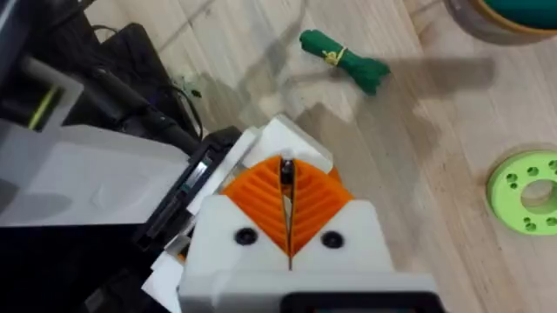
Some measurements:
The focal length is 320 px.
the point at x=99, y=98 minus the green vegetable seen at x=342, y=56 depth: -4.3in
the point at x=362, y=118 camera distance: 14.5in
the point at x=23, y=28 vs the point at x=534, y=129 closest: The point at x=23, y=28
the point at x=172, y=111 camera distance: 15.9in
